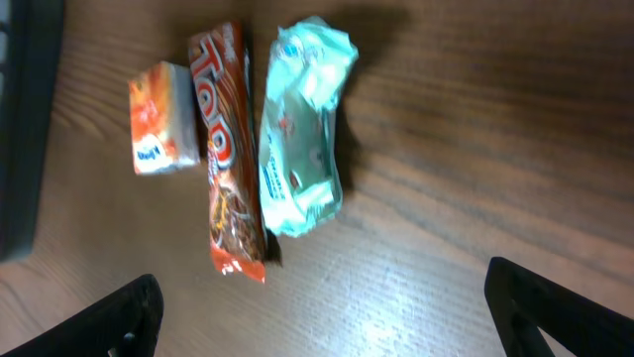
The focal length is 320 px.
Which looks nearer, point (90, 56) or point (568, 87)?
point (568, 87)

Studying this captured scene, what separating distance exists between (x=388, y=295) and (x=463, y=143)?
93 mm

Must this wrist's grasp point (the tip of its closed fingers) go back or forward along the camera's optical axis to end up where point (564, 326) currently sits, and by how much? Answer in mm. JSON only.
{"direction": "back", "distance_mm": 32}

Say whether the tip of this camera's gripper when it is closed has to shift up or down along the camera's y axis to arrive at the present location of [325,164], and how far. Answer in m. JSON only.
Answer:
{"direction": "up", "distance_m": 0.042}

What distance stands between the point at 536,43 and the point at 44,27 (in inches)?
16.62

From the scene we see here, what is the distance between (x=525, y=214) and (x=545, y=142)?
0.035 m

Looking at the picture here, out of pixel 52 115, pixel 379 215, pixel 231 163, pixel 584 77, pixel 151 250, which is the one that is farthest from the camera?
pixel 52 115

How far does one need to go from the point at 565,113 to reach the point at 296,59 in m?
0.125

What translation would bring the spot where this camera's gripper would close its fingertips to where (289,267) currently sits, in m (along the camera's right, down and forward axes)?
(-0.016, 0.025, 0.119)

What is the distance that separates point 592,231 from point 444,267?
0.066 meters

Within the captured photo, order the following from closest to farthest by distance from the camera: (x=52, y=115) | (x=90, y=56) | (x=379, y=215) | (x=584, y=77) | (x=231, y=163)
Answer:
(x=584, y=77) → (x=379, y=215) → (x=231, y=163) → (x=90, y=56) → (x=52, y=115)

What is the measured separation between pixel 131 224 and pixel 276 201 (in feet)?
0.635

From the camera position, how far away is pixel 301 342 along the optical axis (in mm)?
211

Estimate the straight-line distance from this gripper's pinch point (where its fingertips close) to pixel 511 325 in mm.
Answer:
53

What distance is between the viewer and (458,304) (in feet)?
0.545

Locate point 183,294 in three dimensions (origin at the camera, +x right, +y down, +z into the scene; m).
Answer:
(-0.107, 0.096, 0.262)

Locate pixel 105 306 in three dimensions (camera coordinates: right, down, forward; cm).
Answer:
(-4.6, 2.9, 7.0)

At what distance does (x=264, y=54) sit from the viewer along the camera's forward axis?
8.56 inches

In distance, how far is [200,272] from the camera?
25.2cm

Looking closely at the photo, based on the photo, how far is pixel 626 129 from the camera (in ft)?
0.439

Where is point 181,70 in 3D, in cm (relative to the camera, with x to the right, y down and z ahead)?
(-9.6, -7.7, 23.3)

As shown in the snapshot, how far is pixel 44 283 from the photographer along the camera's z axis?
374 millimetres

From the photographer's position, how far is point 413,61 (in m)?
0.173

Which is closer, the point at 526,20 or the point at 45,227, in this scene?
the point at 526,20

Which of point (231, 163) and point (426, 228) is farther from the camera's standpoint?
point (231, 163)

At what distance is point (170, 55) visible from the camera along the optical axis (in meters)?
0.261

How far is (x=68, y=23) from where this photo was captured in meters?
0.330
